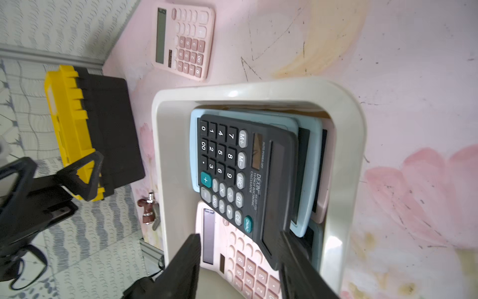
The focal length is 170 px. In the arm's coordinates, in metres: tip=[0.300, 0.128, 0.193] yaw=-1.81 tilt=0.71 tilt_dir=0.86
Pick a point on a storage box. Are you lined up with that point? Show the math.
Storage box: at (258, 89)
Spot straight below the gripper: (280, 200)
Offset right in the image ≈ -0.010 m
Offset up in the image ≈ 0.082 m
Image right, in the arm's axes = (cos(yaw), sin(yaw)) = (cos(-1.81), sin(-1.81)) = (-0.237, -0.972)
Image up, in the arm's axes = (-sin(yaw), cos(yaw)) = (0.972, -0.237)
Move = offset right × image right + offset up × image up = -0.010 × (-0.237, -0.972) + 0.082 × (0.972, -0.237) = (0.082, -0.010) m
Goal = tip + move = (0.300, 0.128) + (0.082, -0.010) = (0.382, 0.118) m
Length of the move = √(0.082² + (-0.010)²) = 0.083 m
Lined up (within 0.02 m)? 0.083 ≥ 0.02, so no
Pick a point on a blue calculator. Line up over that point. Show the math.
Blue calculator: at (315, 170)
Spot straight below the gripper: (280, 200)
Offset right in the image ≈ 0.019 m
Offset up in the image ≈ 0.020 m
Image right, in the arm's axes = (cos(yaw), sin(yaw)) = (cos(-1.81), sin(-1.81)) = (-0.237, -0.972)
Image up, in the arm's axes = (-sin(yaw), cos(yaw)) = (0.972, -0.237)
Move = offset right × image right + offset up × image up = 0.019 × (-0.237, -0.972) + 0.020 × (0.972, -0.237) = (0.015, -0.023) m
Goal = tip + move = (0.300, 0.128) + (0.015, -0.023) = (0.315, 0.105) m
Length of the move = √(0.015² + (-0.023)²) = 0.027 m
Lined up before moving (within 0.02 m)? 0.027 ≥ 0.02, so no
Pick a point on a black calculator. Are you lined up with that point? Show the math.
Black calculator: at (232, 166)
Spot straight below the gripper: (280, 200)
Offset right in the image ≈ -0.063 m
Offset up in the image ≈ 0.013 m
Image right, in the arm's axes = (cos(yaw), sin(yaw)) = (cos(-1.81), sin(-1.81)) = (-0.237, -0.972)
Image up, in the arm's axes = (-sin(yaw), cos(yaw)) = (0.972, -0.237)
Move = offset right × image right + offset up × image up = -0.063 × (-0.237, -0.972) + 0.013 × (0.972, -0.237) = (0.028, 0.058) m
Goal = tip + move = (0.300, 0.128) + (0.028, 0.058) = (0.328, 0.186) m
Length of the move = √(0.028² + 0.058²) = 0.064 m
Lined up (within 0.02 m)? 0.064 ≥ 0.02, so no
